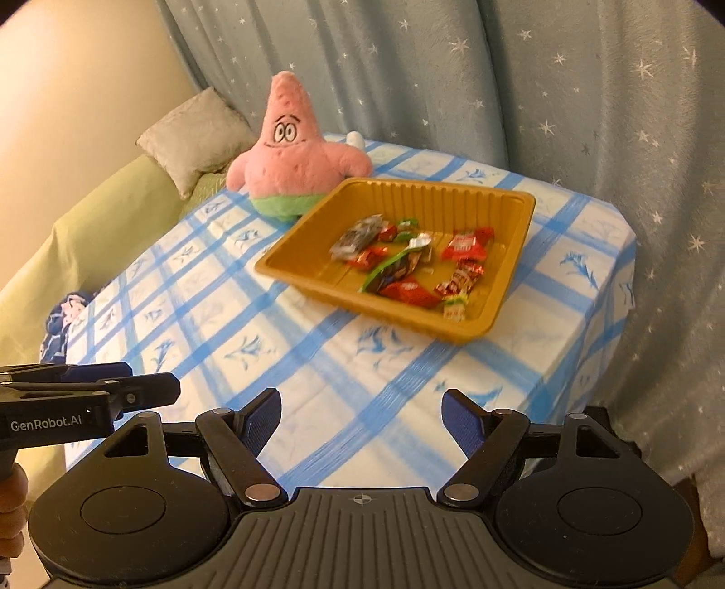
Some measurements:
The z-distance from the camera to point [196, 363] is 40.7 cm.
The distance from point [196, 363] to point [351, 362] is 21.8 cm.
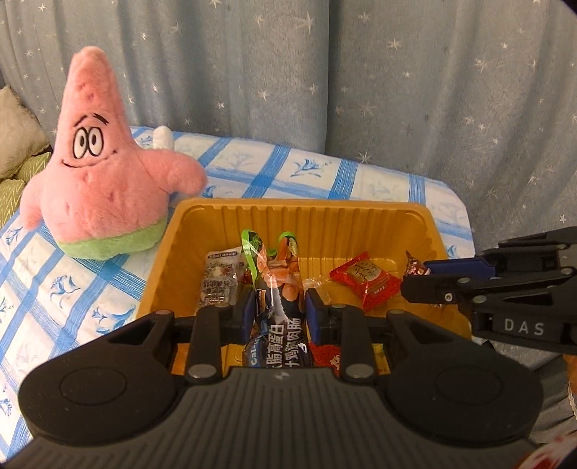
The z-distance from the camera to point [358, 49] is 36.0 cm.
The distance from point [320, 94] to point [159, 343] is 40.6 cm.
